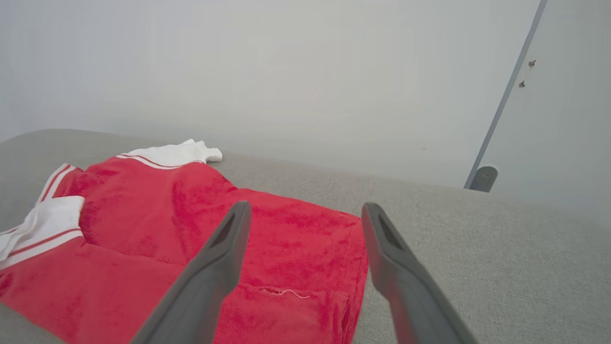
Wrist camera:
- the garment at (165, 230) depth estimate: 29 cm
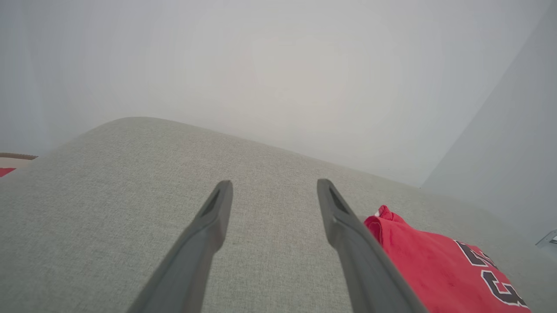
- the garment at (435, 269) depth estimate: 26 cm
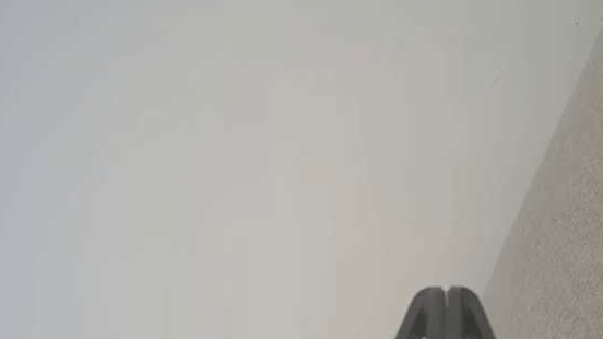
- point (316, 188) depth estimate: 58 cm
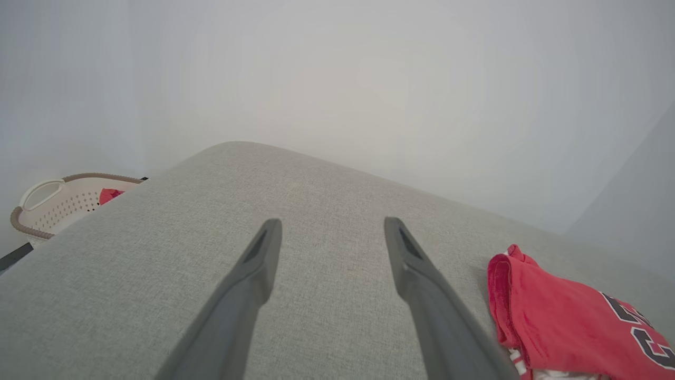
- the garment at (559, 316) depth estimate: 27 cm
